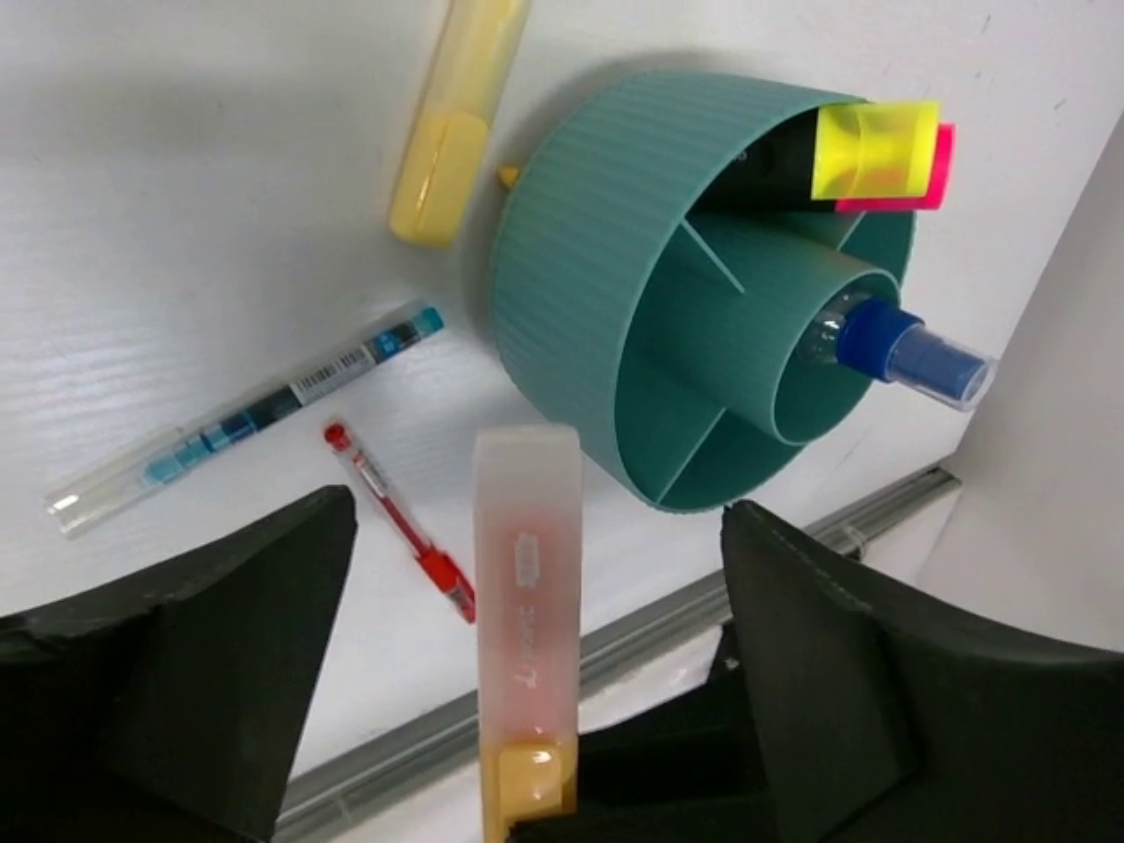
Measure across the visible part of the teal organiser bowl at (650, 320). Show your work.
Actual span ≈ 13.9 cm
Edge pixels: (640, 496), (745, 78)
Span in pixels = √((745 - 640)² + (496 - 78)²) = 431 px
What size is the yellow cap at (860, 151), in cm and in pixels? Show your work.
Actual span ≈ 3.3 cm
Edge pixels: (815, 151), (935, 151)
Span in pixels = 935 - 815 = 120 px
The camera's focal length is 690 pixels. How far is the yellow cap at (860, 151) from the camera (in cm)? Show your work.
Distance from the camera = focal length · actual span / span in pixels = 690 · 3.3 / 120 = 19.0 cm
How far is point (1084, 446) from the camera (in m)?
0.670
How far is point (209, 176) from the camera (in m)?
0.196
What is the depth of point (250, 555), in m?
0.102
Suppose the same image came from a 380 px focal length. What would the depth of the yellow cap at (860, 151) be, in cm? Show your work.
Distance from the camera = focal length · actual span / span in pixels = 380 · 3.3 / 120 = 10.4 cm
